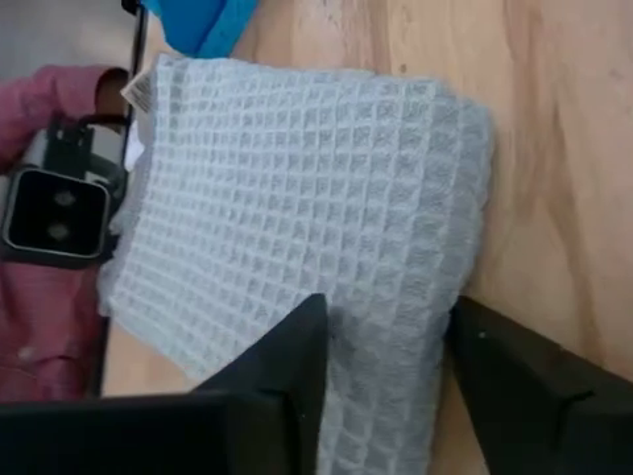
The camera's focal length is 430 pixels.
how far away is the surface at <302, 140> from the camera in this shot
[a] 7cm [b] 24cm [c] 13cm [d] 4cm
Answer: c
I'd like to know the distance between the surface at <302, 140> and the surface at <379, 81>.
[a] 3cm [b] 6cm
Answer: a
does the surface at <514, 185> sit further than 20cm away from the lens
[a] Yes [b] No
Answer: b
What depth would a depth sensor at the camera report for the surface at <268, 144>?
[a] 14cm [b] 27cm
Answer: a
